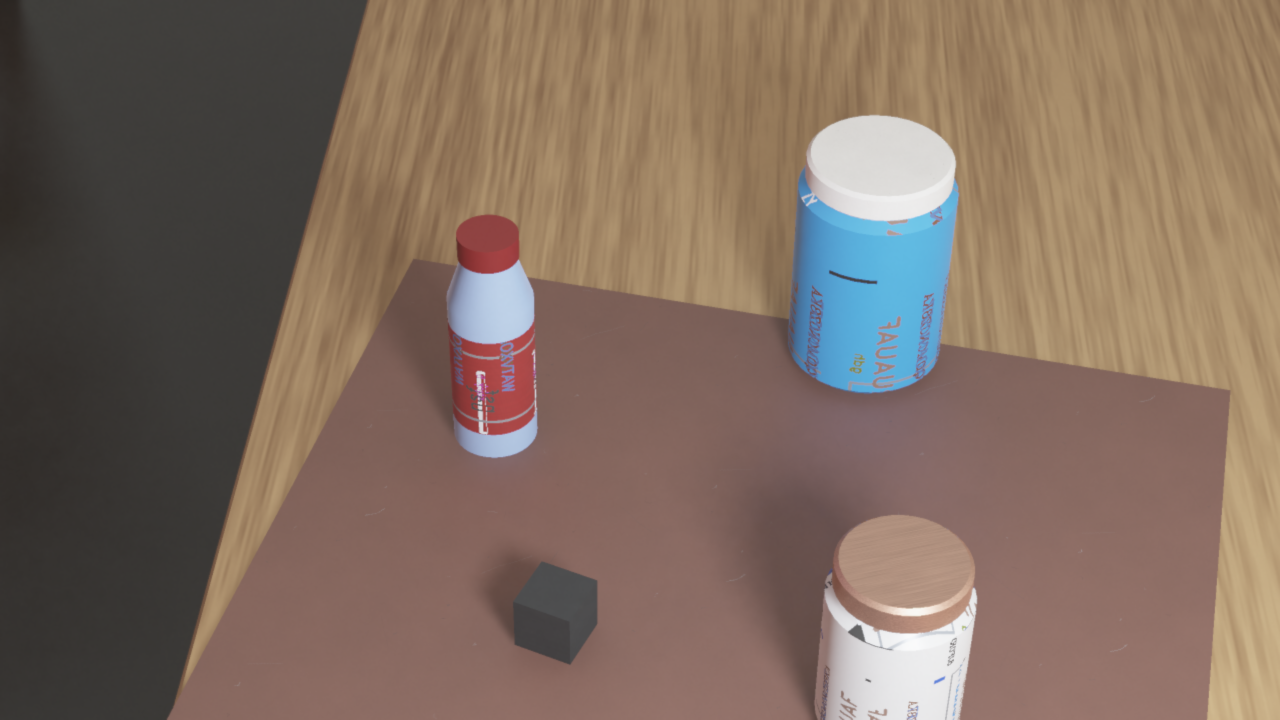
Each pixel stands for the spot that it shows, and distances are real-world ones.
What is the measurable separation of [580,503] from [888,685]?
0.726ft

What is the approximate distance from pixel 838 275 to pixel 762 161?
22.8cm

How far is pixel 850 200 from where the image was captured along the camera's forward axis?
1098 millimetres

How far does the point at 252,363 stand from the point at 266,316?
0.232ft

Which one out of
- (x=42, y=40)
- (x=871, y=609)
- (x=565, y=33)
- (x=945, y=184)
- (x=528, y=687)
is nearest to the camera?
(x=871, y=609)

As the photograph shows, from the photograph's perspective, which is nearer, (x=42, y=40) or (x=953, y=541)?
(x=953, y=541)

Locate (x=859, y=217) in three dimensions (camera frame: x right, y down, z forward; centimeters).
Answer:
(10.7, -7.0, 110.2)

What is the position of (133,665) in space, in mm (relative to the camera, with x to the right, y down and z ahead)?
(-413, 249, 1835)

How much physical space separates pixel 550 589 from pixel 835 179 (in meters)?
0.249

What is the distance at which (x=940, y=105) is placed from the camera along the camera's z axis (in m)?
1.386

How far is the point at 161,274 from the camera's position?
7.319ft

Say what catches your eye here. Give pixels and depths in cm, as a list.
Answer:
- block [555,612]: 101.4 cm
- bottle [492,340]: 108.6 cm

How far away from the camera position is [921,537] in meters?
0.955

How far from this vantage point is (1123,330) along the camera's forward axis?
121.9 cm

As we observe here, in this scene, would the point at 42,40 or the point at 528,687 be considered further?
the point at 42,40

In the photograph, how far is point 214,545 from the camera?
1941mm

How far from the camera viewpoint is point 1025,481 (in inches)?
44.31

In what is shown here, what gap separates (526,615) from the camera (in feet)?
3.350
